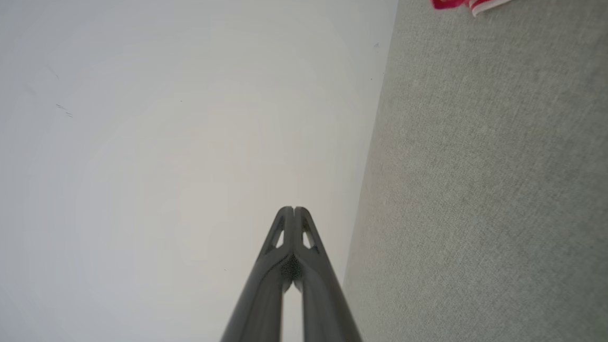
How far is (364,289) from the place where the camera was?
39.2cm

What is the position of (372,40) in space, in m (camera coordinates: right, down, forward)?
(0.138, -0.265, 0.530)

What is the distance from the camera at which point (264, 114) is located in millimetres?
592

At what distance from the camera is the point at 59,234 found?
724 mm

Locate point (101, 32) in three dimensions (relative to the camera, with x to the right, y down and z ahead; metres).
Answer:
(-0.415, -0.284, 0.494)

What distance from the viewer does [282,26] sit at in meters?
0.510

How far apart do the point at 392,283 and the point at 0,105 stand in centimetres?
87.2

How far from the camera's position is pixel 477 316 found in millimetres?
170

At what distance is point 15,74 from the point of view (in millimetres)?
513

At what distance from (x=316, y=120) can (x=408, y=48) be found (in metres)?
0.344

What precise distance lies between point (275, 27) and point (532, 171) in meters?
0.504

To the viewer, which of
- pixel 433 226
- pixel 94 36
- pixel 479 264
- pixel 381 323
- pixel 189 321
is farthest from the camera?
pixel 189 321

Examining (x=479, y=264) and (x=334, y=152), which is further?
(x=334, y=152)

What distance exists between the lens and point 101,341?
0.877 meters

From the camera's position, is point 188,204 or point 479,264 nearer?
point 479,264

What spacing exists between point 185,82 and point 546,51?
580mm

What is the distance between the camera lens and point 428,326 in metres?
0.223

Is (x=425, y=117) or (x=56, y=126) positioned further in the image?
(x=56, y=126)

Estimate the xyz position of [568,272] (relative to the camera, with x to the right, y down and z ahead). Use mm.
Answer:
(119, 46, 117)

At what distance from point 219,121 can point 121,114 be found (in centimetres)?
22.6

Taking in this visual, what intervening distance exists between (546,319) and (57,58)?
0.817 m

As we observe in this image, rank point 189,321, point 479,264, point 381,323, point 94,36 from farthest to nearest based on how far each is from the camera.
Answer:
point 189,321
point 94,36
point 381,323
point 479,264

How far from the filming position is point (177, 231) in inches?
28.35
